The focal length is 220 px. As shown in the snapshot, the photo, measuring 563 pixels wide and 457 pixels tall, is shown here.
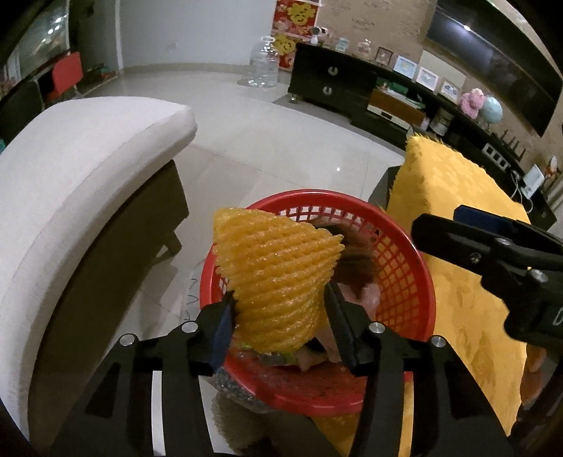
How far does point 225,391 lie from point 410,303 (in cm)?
26.6

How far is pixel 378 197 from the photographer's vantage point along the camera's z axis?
0.611 meters

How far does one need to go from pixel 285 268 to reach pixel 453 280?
0.233 m

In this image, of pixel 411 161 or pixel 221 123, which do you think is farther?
pixel 221 123

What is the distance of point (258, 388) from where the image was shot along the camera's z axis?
114 mm

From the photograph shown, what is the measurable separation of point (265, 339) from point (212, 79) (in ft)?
6.605

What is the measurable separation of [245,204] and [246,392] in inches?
22.89

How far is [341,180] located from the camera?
2.836 feet

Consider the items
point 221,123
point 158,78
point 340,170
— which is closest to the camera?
point 340,170

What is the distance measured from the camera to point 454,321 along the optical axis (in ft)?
0.551

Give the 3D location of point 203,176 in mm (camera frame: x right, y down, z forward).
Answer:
(-298, -219, 776)

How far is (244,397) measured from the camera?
0.237 m

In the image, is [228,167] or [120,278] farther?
[228,167]

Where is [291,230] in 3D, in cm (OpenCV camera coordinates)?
(0.5, -0.1, 10.5)

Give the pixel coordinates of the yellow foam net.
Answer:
(277, 274)

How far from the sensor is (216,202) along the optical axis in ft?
2.335

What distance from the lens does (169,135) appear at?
0.919 ft

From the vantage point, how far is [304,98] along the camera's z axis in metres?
1.287
